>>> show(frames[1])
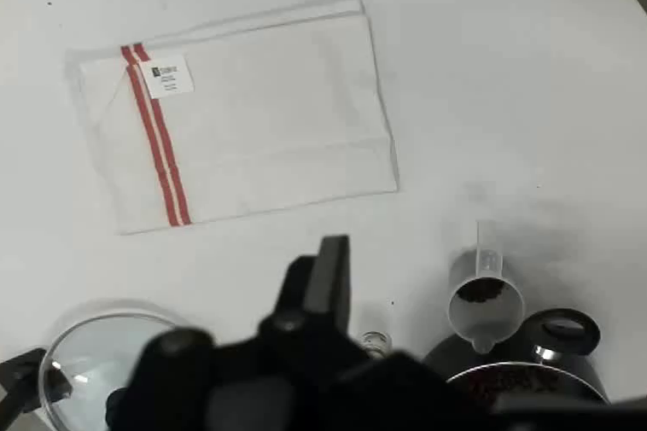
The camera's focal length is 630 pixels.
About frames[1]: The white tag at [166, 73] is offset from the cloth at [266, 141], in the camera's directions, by 10.1cm to the left, 7.1cm up and 2.5cm back.
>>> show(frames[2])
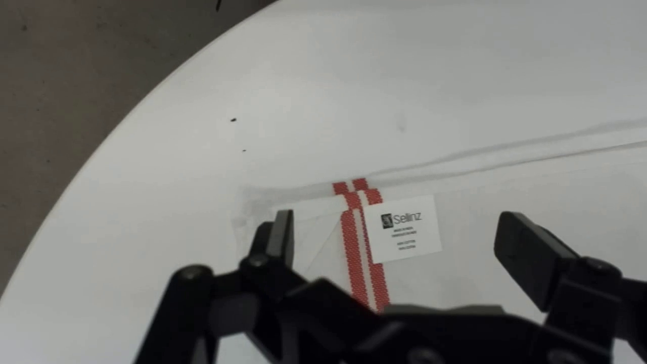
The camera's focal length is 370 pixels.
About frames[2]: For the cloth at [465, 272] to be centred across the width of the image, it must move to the left.
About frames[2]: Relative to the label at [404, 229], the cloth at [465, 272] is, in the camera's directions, 4.4cm to the right, 3.1cm down and 0.1cm forward.
